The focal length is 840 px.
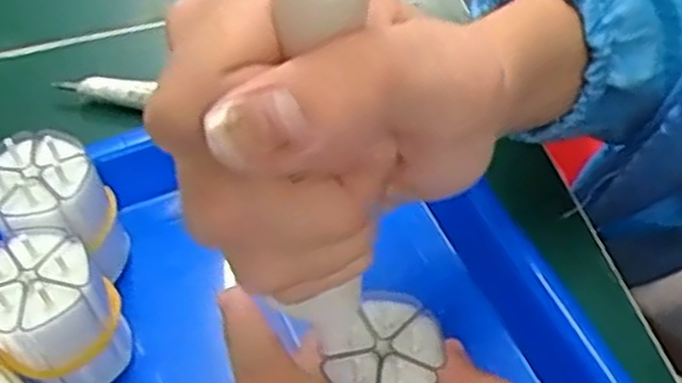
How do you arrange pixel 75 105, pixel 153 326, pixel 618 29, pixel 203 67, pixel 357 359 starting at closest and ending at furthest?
pixel 203 67
pixel 357 359
pixel 618 29
pixel 153 326
pixel 75 105

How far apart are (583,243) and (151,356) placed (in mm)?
186

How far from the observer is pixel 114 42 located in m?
0.425

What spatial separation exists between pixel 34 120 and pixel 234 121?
10.74 inches

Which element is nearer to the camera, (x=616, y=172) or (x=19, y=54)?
(x=616, y=172)

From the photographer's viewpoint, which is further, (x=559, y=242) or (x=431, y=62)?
(x=559, y=242)

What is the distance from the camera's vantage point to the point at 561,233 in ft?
1.171

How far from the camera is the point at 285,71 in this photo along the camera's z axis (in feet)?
0.521

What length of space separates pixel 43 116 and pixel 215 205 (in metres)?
0.251

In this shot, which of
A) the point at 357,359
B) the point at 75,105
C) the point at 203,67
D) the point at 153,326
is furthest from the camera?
the point at 75,105

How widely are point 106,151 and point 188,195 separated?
18.4 centimetres

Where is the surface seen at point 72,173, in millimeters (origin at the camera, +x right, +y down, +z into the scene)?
(-94, -6, 301)

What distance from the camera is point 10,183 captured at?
0.973 ft

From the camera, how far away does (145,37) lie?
43.0 cm

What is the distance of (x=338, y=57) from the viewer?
0.524 ft

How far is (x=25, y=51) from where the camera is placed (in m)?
0.418

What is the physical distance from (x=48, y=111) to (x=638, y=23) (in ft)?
0.860

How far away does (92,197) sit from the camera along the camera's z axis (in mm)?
300

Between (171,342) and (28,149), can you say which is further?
(171,342)

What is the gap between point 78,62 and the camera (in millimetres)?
420

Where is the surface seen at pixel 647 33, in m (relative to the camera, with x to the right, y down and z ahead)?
(0.108, -0.056, 0.293)

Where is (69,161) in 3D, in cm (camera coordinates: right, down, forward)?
(-9.5, -1.1, 30.0)

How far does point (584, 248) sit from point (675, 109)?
79mm
